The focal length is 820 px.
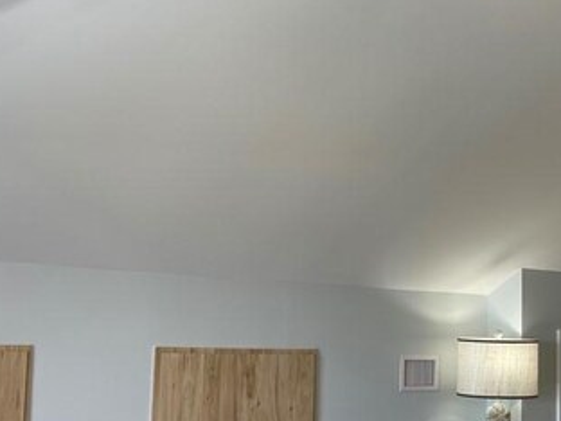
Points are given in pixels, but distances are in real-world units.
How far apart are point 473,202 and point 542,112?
620 millimetres

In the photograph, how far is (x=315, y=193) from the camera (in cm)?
347

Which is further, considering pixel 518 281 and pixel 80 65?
pixel 518 281

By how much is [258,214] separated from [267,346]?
2.56 ft

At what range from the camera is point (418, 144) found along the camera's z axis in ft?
11.1

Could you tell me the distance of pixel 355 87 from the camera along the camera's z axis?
2954 millimetres

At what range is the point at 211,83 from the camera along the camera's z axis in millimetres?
2727

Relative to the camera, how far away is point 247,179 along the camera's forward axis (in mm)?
3231

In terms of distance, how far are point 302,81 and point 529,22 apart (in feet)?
2.64

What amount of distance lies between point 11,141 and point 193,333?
1.37m

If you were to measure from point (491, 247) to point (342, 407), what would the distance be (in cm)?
115

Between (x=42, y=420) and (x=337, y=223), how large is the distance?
1525mm

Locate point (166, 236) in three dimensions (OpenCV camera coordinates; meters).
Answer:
(-0.48, 0.11, 3.40)

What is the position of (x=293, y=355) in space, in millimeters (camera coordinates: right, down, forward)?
(63, 706, 3993)

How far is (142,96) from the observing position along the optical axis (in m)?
2.67

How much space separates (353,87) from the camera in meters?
2.95

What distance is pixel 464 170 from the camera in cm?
366

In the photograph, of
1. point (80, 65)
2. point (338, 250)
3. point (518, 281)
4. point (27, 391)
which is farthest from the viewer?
point (518, 281)

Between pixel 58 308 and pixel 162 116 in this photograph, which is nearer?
pixel 162 116

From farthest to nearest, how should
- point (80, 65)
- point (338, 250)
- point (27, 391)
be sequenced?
point (338, 250)
point (27, 391)
point (80, 65)

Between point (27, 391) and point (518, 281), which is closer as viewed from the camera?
point (27, 391)

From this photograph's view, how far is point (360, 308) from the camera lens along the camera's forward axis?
4324 millimetres

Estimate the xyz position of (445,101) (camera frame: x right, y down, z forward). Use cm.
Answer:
(62, -41, 320)
